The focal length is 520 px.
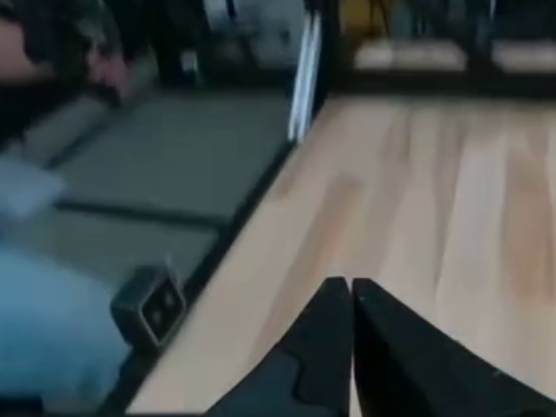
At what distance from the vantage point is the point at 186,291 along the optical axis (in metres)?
0.449

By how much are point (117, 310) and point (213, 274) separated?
103 mm

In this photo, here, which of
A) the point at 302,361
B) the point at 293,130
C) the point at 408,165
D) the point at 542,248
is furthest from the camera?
the point at 293,130

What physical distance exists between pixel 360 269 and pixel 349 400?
0.381 m

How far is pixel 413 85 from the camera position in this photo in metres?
0.683

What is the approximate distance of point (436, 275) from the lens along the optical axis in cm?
41.6

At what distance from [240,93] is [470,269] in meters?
0.481

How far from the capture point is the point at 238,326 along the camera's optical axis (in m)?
0.410

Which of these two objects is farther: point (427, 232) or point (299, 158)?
point (299, 158)

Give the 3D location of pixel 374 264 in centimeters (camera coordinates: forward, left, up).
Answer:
(43.9, -8.3, -4.8)

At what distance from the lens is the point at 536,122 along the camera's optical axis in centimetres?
58.3

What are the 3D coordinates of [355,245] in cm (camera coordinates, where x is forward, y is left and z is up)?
(46.2, -7.0, -3.3)

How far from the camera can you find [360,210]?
19.79 inches

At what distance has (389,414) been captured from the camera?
7.7 centimetres

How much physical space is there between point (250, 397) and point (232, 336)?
0.353 m

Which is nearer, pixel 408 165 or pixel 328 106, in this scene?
pixel 408 165

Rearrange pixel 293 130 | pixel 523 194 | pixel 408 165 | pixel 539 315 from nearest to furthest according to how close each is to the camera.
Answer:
pixel 539 315
pixel 523 194
pixel 408 165
pixel 293 130

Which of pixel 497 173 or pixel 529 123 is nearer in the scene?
pixel 497 173

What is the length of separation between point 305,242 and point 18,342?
0.323 meters

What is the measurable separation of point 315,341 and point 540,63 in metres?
0.691

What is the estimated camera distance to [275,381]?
0.209ft

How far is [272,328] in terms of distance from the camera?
0.403 metres

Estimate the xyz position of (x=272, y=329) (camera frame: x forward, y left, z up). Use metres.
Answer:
(0.402, 0.003, -0.094)
